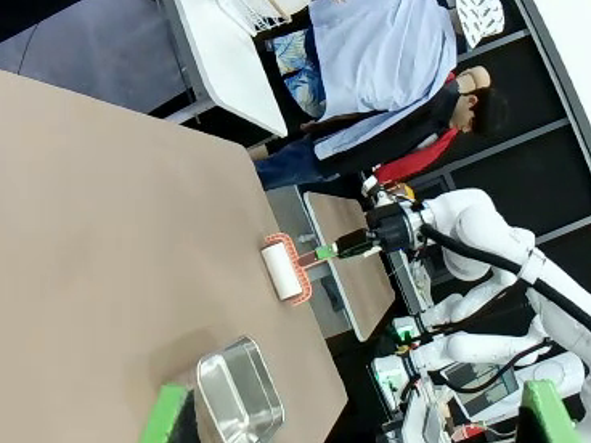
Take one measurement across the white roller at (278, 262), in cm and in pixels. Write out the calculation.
Physical size ≈ 10.0 cm
Edges: (271, 245), (291, 295)
Size in the image = √((291 − 271)² + (295 − 245)²) = 54 px
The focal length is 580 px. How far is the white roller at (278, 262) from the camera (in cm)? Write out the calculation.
Depth = focal length × physical size / size in the image = 580 × 10.0 / 54 = 107.4 cm
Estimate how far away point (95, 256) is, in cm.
56.3
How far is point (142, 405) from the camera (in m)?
0.540
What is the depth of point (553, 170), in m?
4.234
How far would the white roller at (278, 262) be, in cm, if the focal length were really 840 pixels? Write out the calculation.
Depth = focal length × physical size / size in the image = 840 × 10.0 / 54 = 155.6 cm
